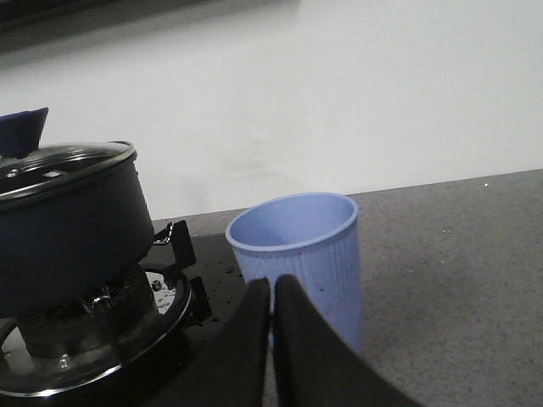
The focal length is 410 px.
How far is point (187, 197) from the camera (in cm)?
64.5
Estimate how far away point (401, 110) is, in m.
0.556
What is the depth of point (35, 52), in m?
0.601
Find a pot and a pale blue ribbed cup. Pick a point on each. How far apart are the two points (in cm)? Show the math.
Pot: pixel (68, 228), depth ≈ 27.7 cm
Pale blue ribbed cup: pixel (297, 254), depth ≈ 21.9 cm
Difference across the image ≈ 14.9 cm
Depth difference = 27.7 − 21.9 = 5.8 cm
Total distance = √(difference across the image² + depth difference²) = √(14.9² + 5.8²) = 16.0 cm
